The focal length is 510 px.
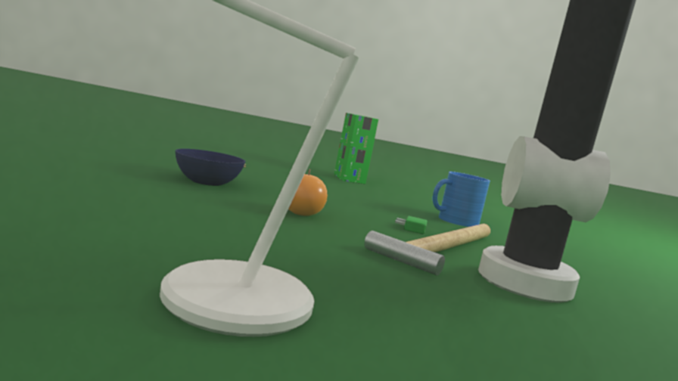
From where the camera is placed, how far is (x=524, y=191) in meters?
0.631

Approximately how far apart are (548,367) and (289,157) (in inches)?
47.68

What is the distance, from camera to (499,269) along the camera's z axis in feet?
2.143

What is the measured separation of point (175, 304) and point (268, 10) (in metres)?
0.247

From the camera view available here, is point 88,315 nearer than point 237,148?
Yes

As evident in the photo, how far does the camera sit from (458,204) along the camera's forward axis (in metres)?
1.020

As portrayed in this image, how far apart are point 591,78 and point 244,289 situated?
0.474 meters

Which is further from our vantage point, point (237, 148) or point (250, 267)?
point (237, 148)

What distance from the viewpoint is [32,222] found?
55.9 centimetres

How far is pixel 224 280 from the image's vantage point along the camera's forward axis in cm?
45.6

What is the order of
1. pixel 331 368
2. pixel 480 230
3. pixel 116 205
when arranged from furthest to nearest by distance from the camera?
pixel 480 230, pixel 116 205, pixel 331 368

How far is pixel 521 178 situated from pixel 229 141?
1.231 m

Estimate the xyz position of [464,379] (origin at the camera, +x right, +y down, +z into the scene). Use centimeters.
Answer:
(9.9, 14.9, 39.7)

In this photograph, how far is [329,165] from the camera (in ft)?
5.212

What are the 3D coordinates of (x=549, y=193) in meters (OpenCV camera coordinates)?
(0.262, 0.003, 0.628)

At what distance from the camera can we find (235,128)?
226.4 centimetres

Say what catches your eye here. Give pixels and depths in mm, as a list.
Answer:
- charger (413,224): 874 mm
- box (356,148): 1302 mm
- hammer (432,243): 734 mm
- bowl (209,168): 895 mm

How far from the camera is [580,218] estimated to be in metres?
0.652
